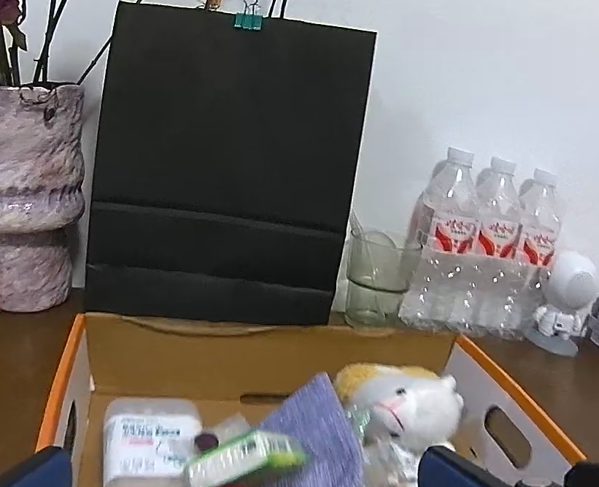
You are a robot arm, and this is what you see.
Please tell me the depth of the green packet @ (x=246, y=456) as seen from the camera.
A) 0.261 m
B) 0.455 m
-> A
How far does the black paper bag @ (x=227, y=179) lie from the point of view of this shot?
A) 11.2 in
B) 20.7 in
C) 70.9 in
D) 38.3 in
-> B
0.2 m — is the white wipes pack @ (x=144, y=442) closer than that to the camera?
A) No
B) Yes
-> A
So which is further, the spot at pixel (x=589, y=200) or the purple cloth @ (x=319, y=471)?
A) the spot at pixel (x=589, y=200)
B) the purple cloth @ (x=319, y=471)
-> A
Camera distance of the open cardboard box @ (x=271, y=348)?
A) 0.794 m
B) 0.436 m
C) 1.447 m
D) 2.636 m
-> B
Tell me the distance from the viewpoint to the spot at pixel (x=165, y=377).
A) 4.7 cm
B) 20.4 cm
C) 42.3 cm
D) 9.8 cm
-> C
